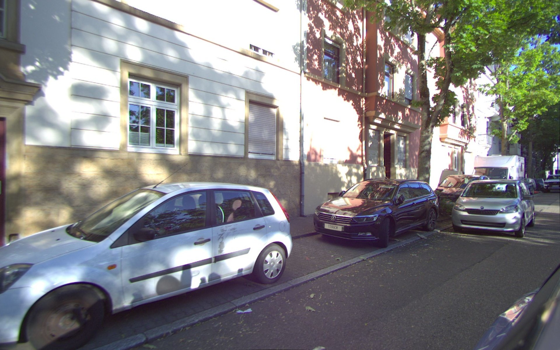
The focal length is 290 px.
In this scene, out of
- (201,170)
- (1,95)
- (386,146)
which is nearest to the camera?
(1,95)

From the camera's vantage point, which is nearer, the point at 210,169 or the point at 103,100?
the point at 103,100

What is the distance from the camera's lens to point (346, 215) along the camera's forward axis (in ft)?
21.3

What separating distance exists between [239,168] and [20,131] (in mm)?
4839

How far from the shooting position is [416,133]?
1710 centimetres

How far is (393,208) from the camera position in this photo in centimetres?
669

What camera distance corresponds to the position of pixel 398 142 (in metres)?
15.6

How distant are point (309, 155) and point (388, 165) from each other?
703 centimetres

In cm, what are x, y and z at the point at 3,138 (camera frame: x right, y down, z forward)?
(-495, -58, 525)

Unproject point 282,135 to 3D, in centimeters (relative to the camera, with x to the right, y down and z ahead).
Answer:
(20, -118, 968)

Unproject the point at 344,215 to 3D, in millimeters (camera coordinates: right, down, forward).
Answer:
(1540, 941, 6494)

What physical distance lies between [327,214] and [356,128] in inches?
272

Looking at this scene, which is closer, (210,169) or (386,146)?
(210,169)

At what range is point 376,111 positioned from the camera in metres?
12.9

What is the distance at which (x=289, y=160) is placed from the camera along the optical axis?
9850 millimetres

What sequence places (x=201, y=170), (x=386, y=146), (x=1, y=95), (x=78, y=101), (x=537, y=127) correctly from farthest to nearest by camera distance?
1. (x=537, y=127)
2. (x=386, y=146)
3. (x=201, y=170)
4. (x=78, y=101)
5. (x=1, y=95)

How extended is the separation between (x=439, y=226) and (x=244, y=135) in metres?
6.48

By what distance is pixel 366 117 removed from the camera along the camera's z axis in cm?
1334

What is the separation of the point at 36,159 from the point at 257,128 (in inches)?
220

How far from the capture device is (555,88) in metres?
19.4

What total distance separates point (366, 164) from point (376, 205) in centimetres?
688

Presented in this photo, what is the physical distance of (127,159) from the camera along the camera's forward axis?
6407 mm

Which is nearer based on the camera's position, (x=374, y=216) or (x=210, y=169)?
(x=374, y=216)
